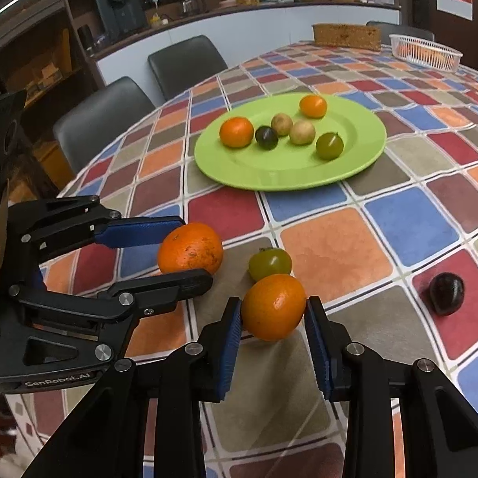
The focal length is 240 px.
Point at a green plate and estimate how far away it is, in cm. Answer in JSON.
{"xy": [364, 141], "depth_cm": 22.7}
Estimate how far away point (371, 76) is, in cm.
40.8
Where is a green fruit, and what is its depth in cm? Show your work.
Pixel: (270, 262)
Endpoints: (247, 267), (291, 258)
Size in the image = sqrt((291 - 247)**2 + (267 - 258)**2) = 45 px
Actual size ~ 2.8 cm
Distance = focal length * actual size / size in the image = 240 * 2.8 / 45 = 14.9 cm
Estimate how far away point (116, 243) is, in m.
0.124
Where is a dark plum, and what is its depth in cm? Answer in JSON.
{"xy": [447, 288], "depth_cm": 11.9}
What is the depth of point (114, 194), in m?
0.273
